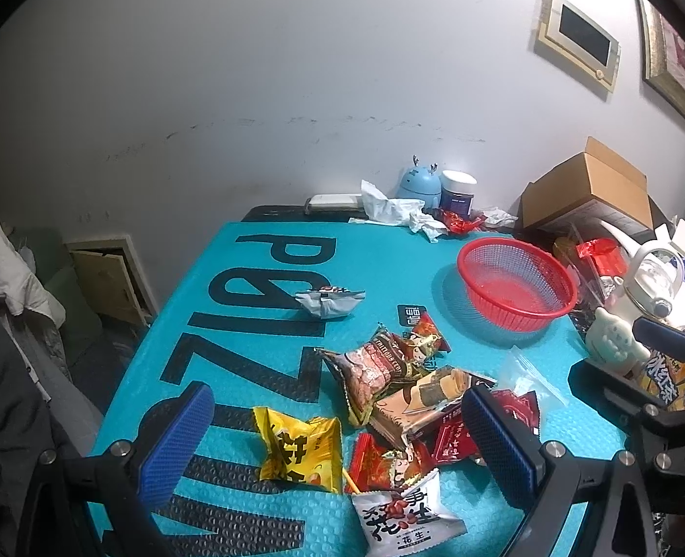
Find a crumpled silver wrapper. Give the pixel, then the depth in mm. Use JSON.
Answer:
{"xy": [328, 303], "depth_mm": 334}

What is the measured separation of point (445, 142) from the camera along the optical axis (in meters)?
0.547

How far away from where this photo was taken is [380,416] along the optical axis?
0.231m

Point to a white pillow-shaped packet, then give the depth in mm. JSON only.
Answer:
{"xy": [404, 515], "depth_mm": 154}

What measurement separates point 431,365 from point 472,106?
1.681 feet

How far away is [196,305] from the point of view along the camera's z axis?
1.191 ft

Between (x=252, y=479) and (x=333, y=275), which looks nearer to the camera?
(x=252, y=479)

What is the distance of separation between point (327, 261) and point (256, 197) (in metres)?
0.305

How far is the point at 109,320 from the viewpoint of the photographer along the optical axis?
905 millimetres

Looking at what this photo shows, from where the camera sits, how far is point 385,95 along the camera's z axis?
1.650 ft

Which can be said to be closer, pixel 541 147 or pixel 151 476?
pixel 151 476

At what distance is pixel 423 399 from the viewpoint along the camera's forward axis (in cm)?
23.0

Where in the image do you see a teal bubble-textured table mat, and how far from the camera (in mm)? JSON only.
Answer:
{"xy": [257, 271], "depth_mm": 427}

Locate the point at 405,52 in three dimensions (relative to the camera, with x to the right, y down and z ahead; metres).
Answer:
(0.123, -0.436, 0.445)

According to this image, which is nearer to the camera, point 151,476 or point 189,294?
point 151,476

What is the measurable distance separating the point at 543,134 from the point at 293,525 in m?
0.776

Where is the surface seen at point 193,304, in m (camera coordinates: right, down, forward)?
(-0.200, 0.032, 0.364)

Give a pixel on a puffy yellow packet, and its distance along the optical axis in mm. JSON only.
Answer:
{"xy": [298, 449], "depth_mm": 178}

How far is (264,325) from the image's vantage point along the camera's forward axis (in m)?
0.344

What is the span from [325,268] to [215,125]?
0.422m

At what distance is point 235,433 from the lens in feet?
0.760
